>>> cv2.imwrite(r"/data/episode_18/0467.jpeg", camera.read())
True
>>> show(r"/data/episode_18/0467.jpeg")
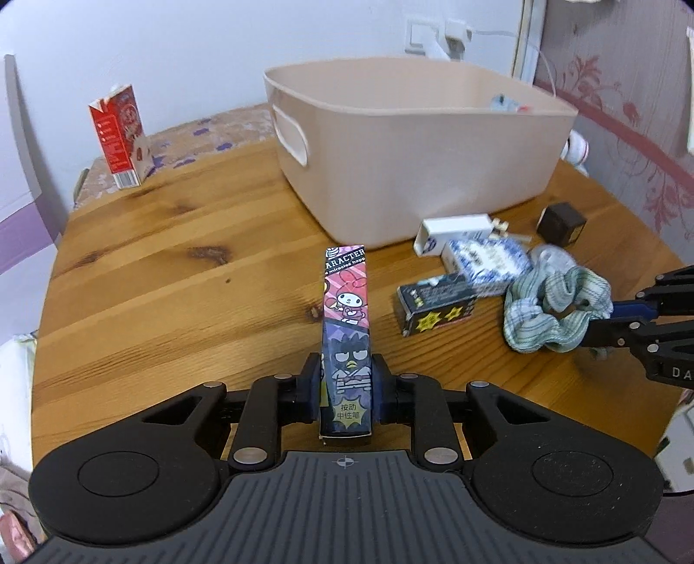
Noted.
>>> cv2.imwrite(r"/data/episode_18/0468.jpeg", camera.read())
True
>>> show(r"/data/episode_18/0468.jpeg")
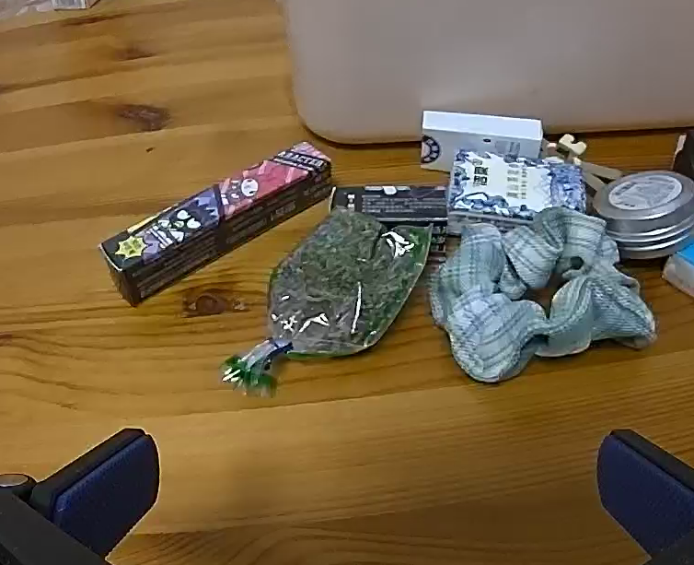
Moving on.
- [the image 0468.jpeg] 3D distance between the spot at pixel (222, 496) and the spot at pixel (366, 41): 20.5 cm
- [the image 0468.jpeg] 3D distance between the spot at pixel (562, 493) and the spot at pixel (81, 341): 20.1 cm
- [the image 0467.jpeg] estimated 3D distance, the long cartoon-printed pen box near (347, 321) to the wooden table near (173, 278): 17.5 cm
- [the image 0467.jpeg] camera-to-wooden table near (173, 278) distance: 23.7 cm
